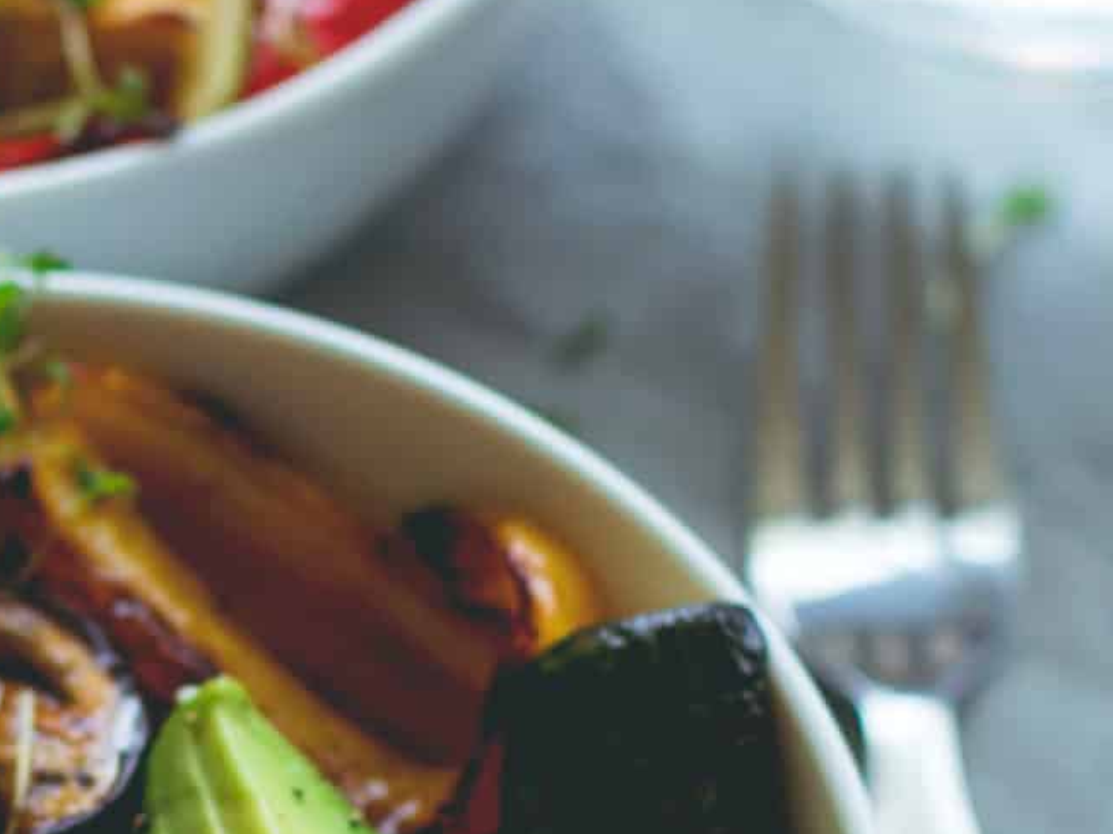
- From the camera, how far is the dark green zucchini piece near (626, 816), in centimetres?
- Somewhere near 42.3cm.
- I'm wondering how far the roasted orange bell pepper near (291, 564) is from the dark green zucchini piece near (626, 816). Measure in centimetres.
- It comes to 5.9cm.
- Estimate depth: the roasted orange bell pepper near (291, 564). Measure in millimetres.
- Around 465mm.
